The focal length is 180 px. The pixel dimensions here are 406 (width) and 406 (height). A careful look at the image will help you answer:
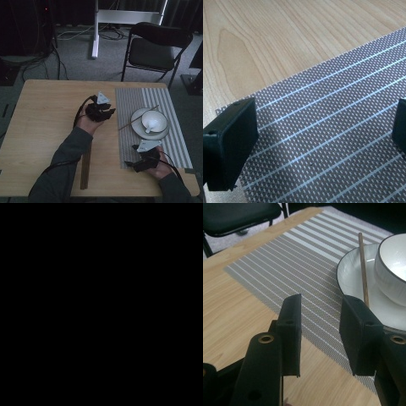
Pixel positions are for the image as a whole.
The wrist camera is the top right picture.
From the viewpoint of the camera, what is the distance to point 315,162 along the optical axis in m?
0.10

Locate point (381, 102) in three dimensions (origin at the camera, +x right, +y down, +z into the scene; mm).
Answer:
(48, 1, 116)

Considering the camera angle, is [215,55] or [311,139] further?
[215,55]

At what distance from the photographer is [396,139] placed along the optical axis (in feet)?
0.33

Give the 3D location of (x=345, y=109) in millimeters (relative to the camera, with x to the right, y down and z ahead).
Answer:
(25, 5, 114)

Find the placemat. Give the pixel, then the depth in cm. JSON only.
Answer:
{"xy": [364, 105], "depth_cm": 11.5}

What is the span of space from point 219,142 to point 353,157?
0.07m

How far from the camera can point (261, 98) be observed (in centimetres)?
11.8

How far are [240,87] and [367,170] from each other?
9.2 cm

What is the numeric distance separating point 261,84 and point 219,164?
0.07 m

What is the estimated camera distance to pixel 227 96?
12.0 cm

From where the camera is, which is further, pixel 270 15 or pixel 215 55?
pixel 270 15

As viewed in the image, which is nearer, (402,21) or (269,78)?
(269,78)

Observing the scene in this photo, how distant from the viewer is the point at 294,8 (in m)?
0.16

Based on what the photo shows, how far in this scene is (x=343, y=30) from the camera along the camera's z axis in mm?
149

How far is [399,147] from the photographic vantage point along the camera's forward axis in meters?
0.10

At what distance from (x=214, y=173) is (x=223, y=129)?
0.052ft

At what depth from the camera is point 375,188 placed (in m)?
0.09
